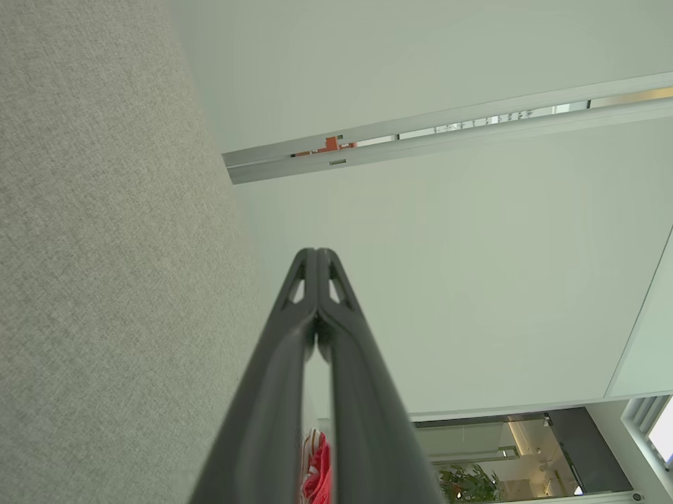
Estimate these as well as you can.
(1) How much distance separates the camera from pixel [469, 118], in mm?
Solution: 675 millimeters or so.
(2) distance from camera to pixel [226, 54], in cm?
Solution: Looks like 61.3 centimeters.
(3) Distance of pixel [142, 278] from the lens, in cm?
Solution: Depth: 21.6 centimeters.
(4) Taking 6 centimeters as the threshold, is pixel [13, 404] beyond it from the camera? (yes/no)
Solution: yes
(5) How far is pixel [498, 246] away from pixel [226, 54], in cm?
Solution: Just about 72.1 centimeters.
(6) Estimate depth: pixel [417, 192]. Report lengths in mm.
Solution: 765 millimeters.
